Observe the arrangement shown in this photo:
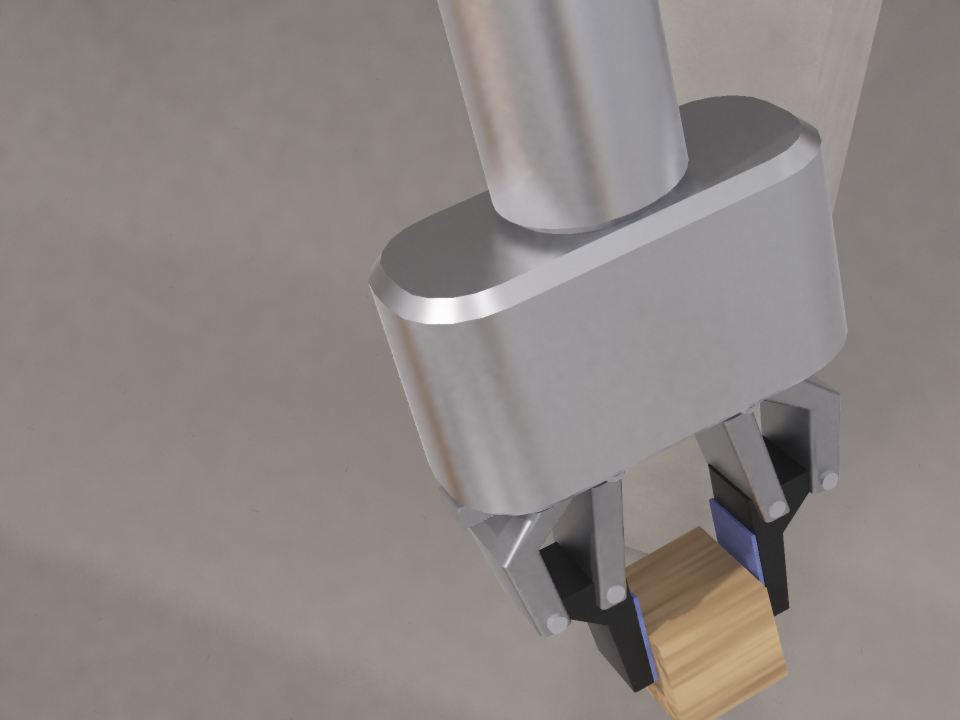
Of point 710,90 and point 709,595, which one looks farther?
point 710,90

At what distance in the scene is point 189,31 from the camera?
8.270 feet

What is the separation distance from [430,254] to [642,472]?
1.31 metres

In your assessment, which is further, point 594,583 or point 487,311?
point 594,583

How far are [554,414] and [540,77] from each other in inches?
2.65

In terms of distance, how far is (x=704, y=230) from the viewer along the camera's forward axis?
0.30 metres

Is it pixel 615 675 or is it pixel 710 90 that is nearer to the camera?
pixel 710 90

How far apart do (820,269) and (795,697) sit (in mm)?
1292

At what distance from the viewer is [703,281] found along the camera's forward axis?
0.30 meters

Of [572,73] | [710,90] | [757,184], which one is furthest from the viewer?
[710,90]

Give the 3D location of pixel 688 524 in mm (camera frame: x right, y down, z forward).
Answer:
(223, 176, 1614)

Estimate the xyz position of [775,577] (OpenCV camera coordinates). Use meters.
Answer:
(0.072, 0.053, 0.366)

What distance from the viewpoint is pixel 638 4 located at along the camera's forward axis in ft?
0.90

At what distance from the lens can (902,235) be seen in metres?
2.15

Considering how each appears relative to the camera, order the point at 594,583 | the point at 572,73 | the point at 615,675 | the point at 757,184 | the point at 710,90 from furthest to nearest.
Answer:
the point at 615,675 > the point at 710,90 > the point at 594,583 > the point at 757,184 > the point at 572,73

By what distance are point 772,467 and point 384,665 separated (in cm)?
124.0

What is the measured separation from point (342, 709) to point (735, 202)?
127.3 cm

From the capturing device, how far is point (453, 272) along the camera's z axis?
294 mm

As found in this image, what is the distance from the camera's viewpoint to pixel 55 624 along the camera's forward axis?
1.56 m

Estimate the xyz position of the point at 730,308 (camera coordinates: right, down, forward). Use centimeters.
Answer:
(5.1, -1.0, 30.8)

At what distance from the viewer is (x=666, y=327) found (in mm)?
303

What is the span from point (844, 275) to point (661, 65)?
1853 mm

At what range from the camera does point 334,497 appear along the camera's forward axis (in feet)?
5.64
